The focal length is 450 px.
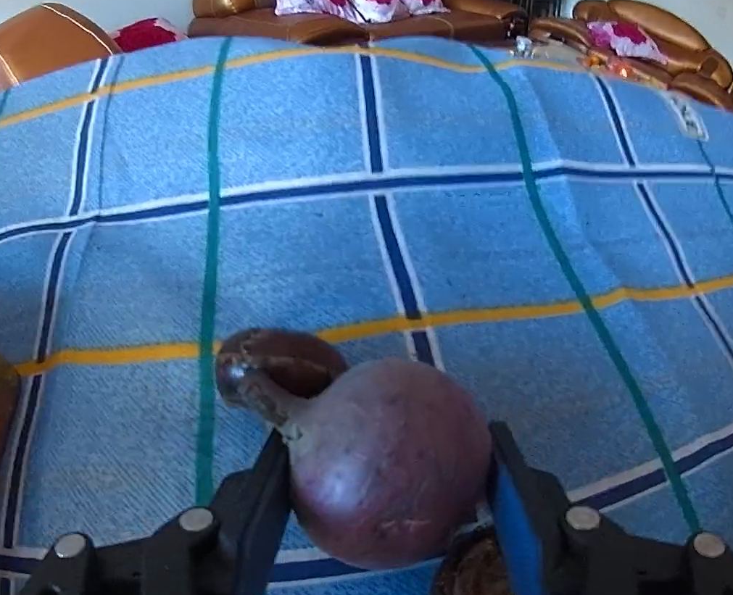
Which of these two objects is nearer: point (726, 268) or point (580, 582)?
point (580, 582)

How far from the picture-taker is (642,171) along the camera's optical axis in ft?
0.726

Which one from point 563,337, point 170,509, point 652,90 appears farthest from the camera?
point 652,90

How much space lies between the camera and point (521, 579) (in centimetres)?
6.8

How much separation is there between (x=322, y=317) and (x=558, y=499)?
108 millimetres

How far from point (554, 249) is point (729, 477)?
13.0 cm

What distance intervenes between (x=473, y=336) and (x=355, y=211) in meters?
0.080

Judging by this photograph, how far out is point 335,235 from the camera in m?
0.193

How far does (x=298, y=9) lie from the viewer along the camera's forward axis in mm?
1787

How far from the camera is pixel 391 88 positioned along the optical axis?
0.685 ft

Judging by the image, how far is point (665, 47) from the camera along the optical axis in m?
2.277

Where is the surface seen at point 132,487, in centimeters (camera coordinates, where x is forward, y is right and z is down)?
(11.5, -7.4, 5.8)

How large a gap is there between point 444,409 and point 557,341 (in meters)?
0.090

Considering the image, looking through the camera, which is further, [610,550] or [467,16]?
[467,16]

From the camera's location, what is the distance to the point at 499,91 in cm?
22.0

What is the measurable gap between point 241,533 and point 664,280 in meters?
0.216

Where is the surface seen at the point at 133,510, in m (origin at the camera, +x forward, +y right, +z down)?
(0.110, -0.072, 0.063)

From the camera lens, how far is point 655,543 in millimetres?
63

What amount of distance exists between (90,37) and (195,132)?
1035 mm

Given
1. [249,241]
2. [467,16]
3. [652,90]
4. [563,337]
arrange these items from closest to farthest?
1. [563,337]
2. [249,241]
3. [652,90]
4. [467,16]

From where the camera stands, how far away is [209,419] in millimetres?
135

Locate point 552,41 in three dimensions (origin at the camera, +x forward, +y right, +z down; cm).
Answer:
(233.9, 116.6, -167.8)

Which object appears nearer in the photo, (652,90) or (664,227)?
(664,227)
